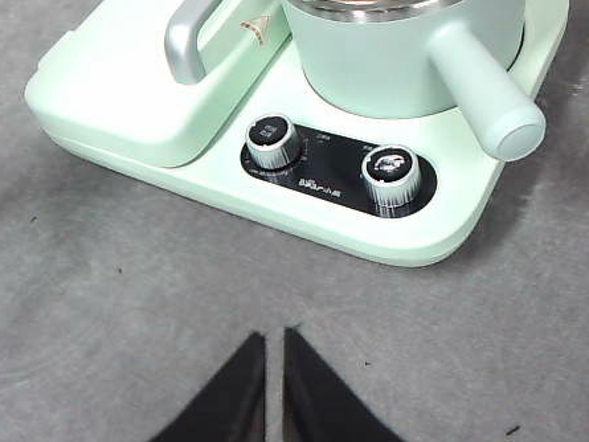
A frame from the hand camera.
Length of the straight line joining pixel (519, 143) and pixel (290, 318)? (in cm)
17.9 cm or so.
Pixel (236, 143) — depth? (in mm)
It's 409 mm away.
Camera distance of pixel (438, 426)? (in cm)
Approximately 33.3 cm.
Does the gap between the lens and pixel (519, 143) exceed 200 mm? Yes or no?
yes
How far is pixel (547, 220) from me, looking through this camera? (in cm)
Roughly 38.5 cm from the viewpoint.
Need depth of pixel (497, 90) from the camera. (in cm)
Close to 29.5 cm.
